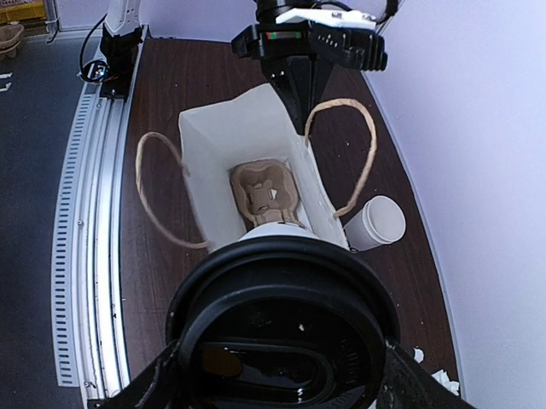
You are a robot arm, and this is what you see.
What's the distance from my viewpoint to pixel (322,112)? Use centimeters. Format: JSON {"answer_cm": 73.9}
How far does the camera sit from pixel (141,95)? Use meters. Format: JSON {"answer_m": 0.583}
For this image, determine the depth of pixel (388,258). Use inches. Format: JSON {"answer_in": 24.1}
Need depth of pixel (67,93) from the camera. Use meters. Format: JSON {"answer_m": 0.518}
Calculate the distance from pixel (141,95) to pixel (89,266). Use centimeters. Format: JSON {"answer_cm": 39.4}
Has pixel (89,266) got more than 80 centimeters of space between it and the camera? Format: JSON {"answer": false}
